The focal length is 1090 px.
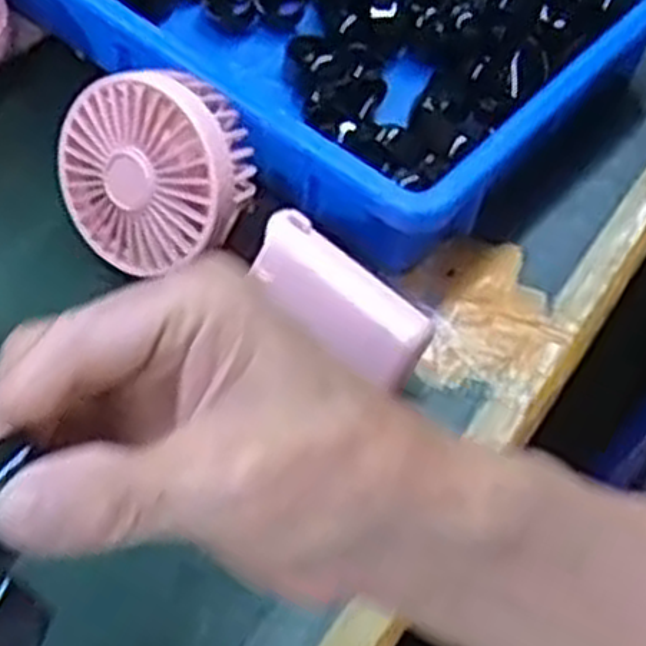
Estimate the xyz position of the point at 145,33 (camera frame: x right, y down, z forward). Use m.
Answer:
(-0.082, -0.134, 0.491)

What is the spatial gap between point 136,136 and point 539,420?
20.9 centimetres

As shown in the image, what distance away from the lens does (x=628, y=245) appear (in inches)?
20.34

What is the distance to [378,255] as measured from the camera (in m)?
0.50

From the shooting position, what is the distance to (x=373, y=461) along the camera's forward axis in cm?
27.8

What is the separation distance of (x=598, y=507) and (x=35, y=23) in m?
0.40

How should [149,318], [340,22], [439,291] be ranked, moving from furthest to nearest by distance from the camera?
[340,22], [439,291], [149,318]

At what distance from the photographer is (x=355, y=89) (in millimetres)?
543

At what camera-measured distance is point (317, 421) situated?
27.3cm

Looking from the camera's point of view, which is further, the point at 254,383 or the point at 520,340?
the point at 520,340

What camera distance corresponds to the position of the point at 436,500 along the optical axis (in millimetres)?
286

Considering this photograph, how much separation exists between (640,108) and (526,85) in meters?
0.09

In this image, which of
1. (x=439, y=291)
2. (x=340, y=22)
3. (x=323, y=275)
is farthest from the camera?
(x=340, y=22)

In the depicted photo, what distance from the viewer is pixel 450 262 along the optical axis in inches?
20.07

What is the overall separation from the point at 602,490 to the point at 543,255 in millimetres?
201

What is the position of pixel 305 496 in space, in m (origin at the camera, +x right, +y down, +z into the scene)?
(-0.004, 0.041, 0.267)

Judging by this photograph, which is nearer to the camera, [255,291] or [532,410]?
[255,291]

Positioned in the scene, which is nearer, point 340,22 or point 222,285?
point 222,285

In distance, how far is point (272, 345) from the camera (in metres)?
0.28

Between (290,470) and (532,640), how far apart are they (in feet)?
0.37

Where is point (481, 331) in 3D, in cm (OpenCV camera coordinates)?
(6.9, 0.3, 48.3)

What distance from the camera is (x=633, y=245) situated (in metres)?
0.52

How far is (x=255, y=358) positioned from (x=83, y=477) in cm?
5.1
